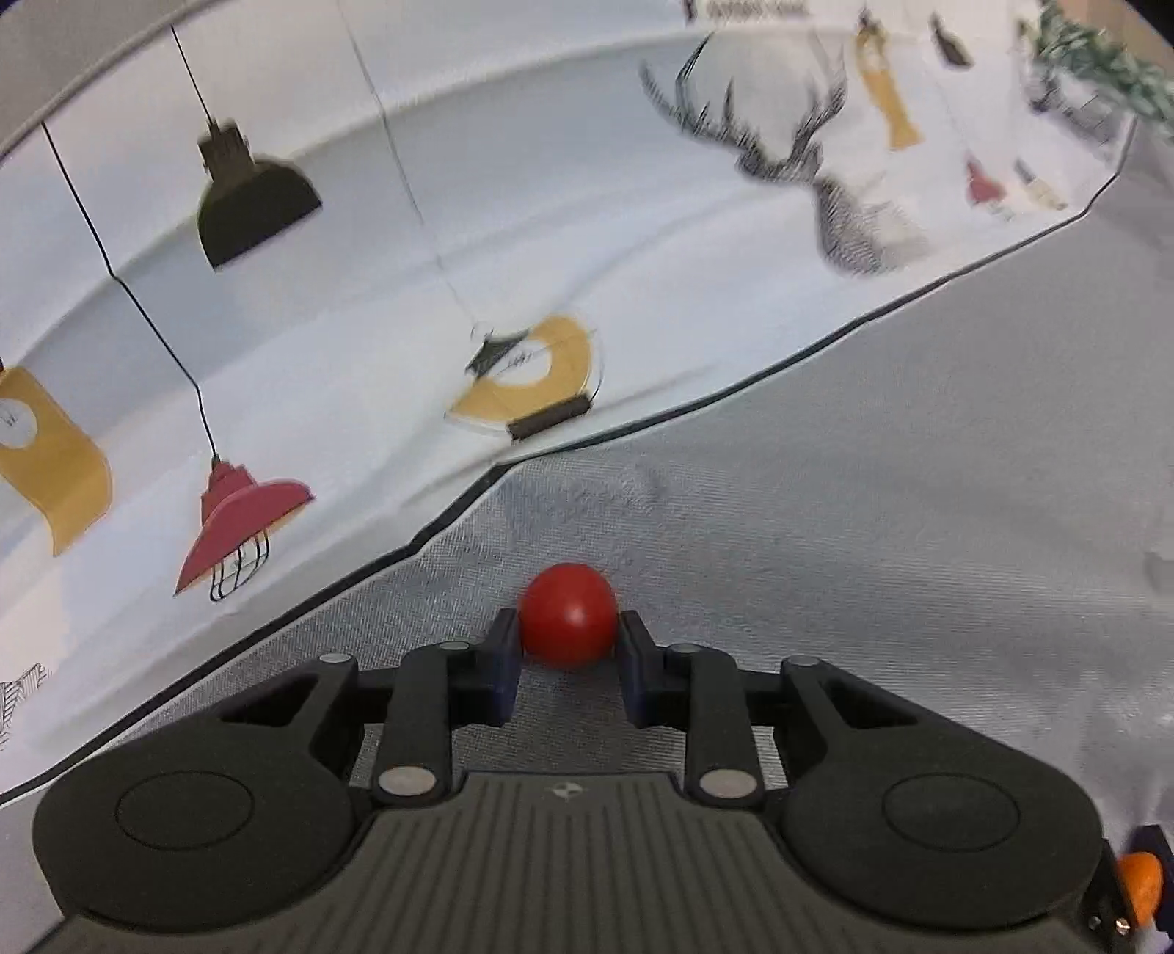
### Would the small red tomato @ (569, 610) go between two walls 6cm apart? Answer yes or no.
Yes.

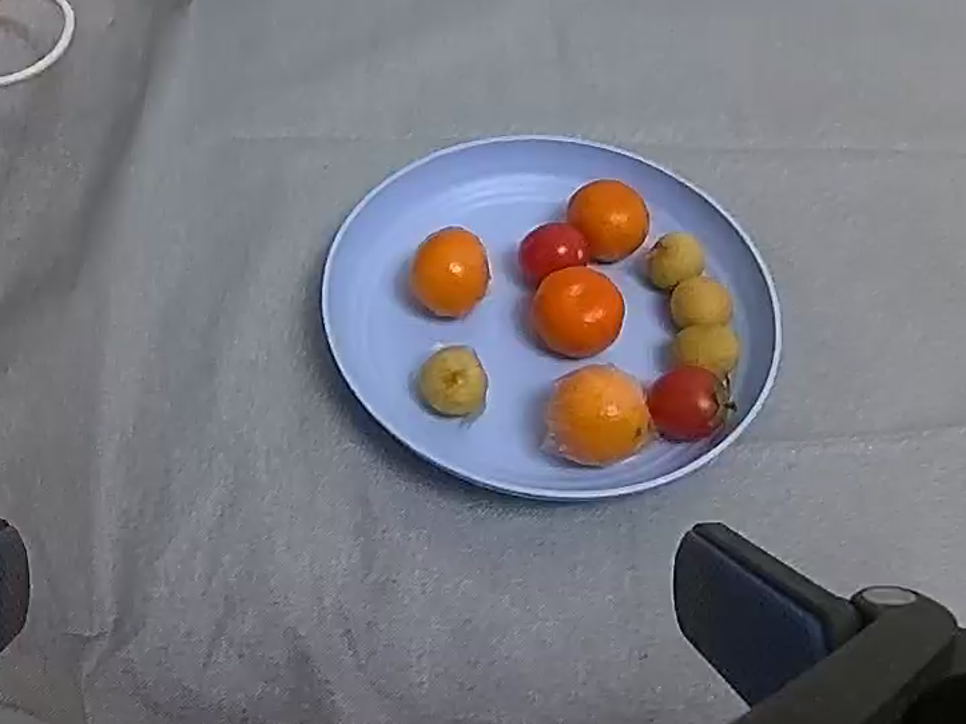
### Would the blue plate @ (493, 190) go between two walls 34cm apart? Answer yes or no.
Yes.

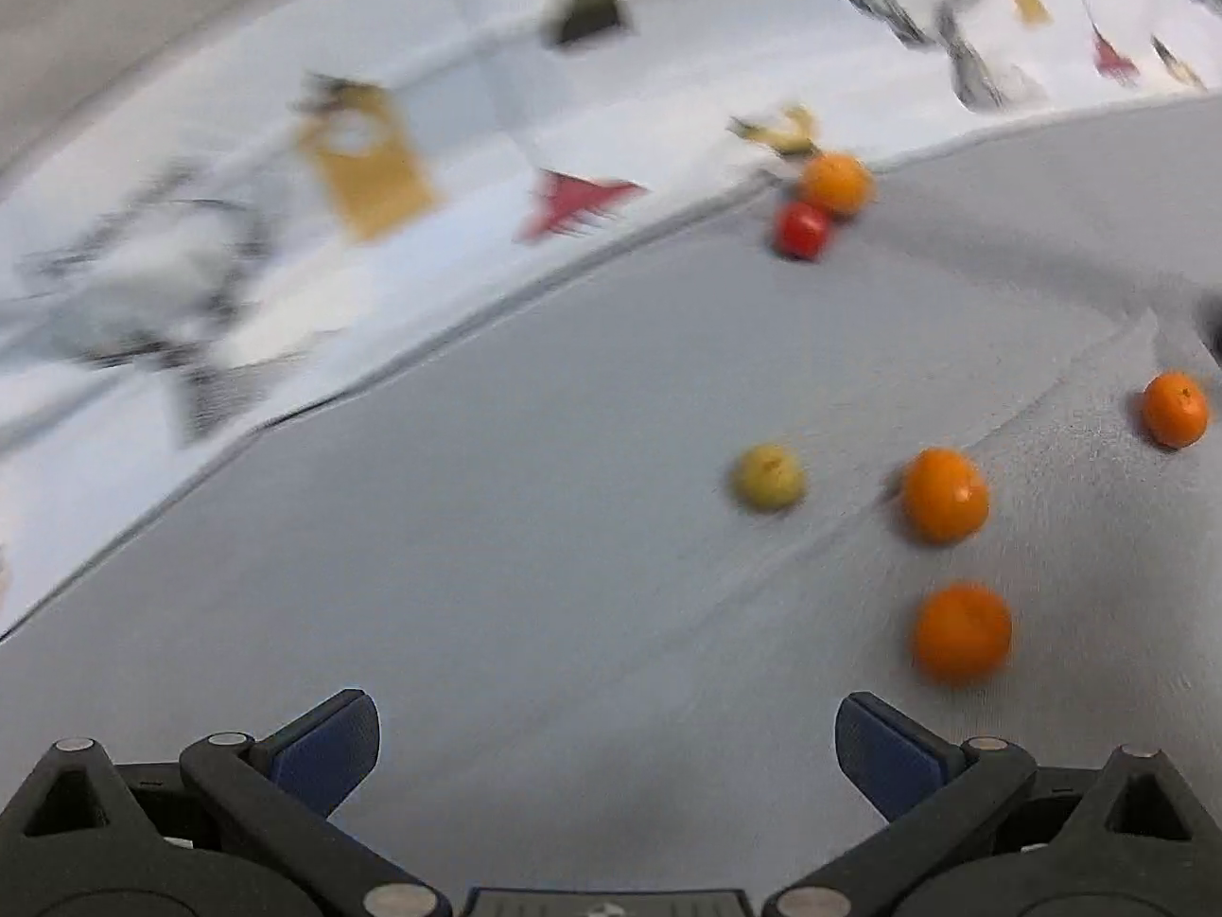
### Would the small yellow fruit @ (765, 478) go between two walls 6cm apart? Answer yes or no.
Yes.

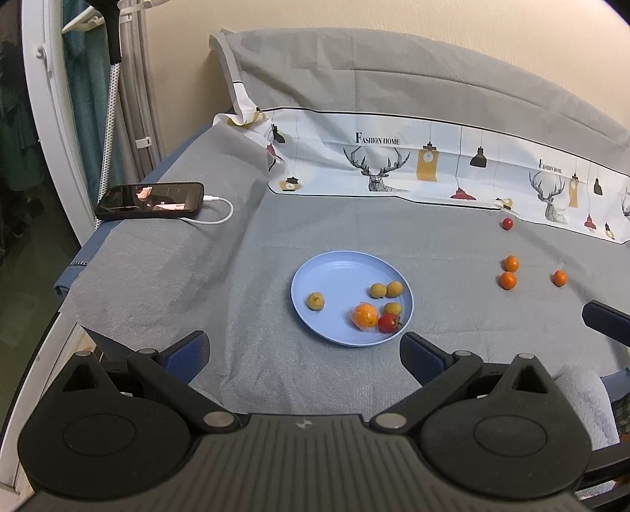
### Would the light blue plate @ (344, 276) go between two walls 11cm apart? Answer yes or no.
No.

